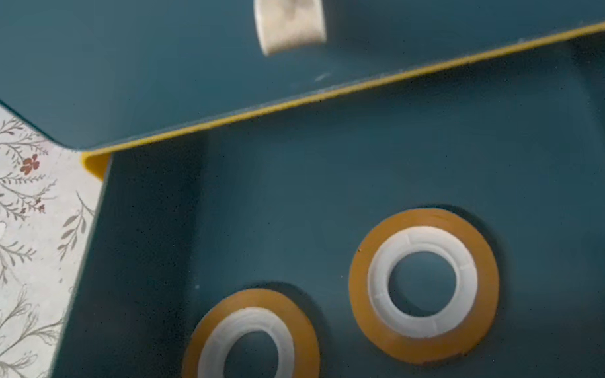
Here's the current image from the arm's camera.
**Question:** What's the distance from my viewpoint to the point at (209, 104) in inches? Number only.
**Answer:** 5

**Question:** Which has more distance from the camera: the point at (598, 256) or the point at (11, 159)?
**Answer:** point at (11, 159)

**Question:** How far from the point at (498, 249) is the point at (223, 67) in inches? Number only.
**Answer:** 5

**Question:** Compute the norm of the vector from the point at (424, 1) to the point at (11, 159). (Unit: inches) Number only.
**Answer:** 12

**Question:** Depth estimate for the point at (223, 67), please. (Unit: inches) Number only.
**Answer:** 5

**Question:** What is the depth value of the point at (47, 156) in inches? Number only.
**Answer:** 12

